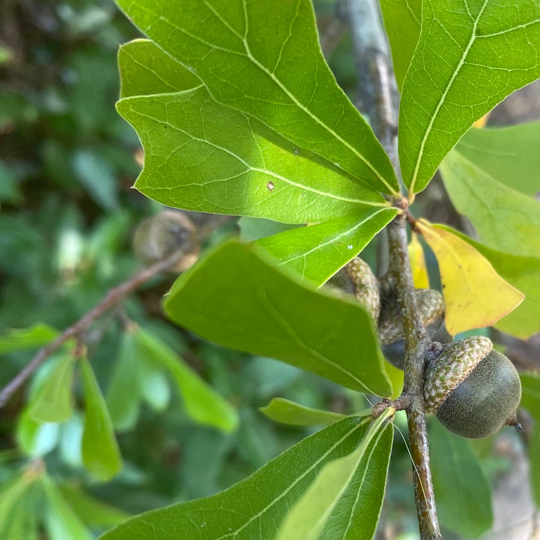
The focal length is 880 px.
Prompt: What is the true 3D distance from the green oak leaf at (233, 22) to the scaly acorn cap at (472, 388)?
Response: roughly 61 millimetres

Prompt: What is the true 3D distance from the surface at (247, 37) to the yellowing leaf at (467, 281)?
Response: roughly 53 millimetres

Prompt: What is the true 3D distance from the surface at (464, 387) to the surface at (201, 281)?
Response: roughly 52 millimetres

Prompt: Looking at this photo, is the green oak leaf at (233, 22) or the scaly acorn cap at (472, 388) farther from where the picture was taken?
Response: the scaly acorn cap

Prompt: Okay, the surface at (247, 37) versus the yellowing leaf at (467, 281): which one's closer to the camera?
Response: the surface at (247, 37)

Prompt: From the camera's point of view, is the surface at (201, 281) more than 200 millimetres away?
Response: no

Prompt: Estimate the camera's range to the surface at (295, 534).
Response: roughly 93 millimetres

